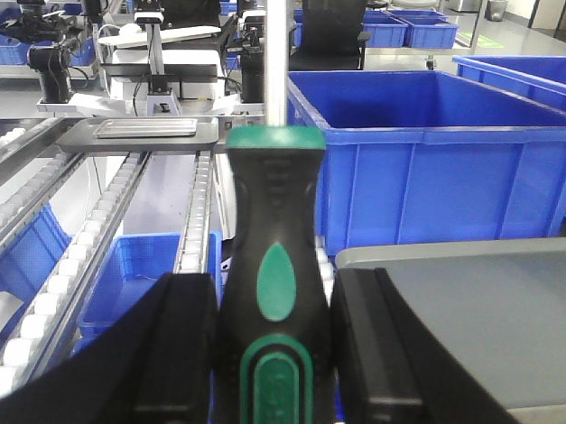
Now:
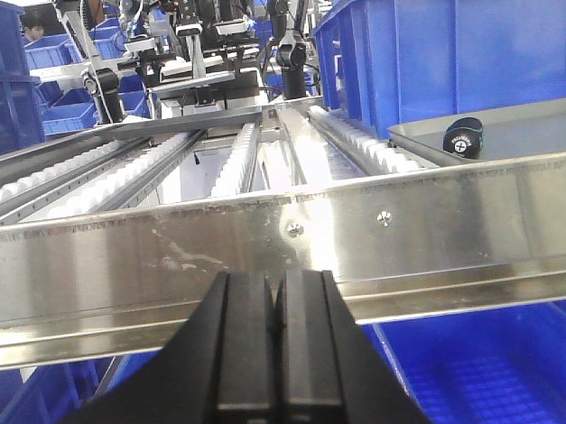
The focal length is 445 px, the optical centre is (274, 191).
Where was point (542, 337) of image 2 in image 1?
hidden
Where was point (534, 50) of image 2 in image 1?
[473, 198]
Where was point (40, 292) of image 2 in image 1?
out of view
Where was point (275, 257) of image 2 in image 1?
out of view
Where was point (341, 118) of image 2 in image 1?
hidden
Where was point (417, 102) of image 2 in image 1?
[365, 229]
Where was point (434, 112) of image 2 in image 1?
[378, 238]
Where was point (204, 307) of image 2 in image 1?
on the gripper
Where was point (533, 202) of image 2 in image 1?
out of view
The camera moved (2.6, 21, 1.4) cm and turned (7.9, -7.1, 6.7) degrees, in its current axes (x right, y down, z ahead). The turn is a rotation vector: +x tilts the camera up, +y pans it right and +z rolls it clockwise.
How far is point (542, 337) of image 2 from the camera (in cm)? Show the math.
Same point in image 1: hidden, so can't triangulate
Estimated depth ≈ 85.8 cm
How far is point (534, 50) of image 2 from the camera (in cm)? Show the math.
Same point in image 1: (473, 198)
Lens distortion: small
Without the rotation = (473, 198) rotated by (-7.9, 7.1, -6.7) degrees = (549, 234)
Disparity in y = 234 − 50 = 184 px
Pixels from centre = 234 − 191 = 43 px
Depth = (focal length × move down − pixels from centre × move ahead) / disparity = (445 × 21 − 43 × 1.4) / 184 = (9345 − 60.2) / 184 = 9284.8 / 184 = 50.5 cm
